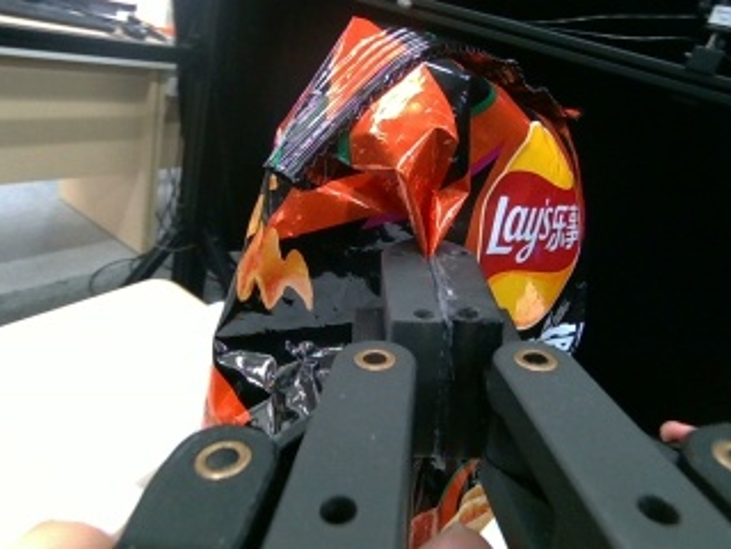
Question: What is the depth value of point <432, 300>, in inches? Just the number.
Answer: 3.7

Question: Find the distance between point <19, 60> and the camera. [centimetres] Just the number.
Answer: 126.6

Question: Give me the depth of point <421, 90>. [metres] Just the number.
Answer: 0.134

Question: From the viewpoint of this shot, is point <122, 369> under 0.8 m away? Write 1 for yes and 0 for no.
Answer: 1

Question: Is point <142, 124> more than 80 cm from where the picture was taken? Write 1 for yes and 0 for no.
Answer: 1

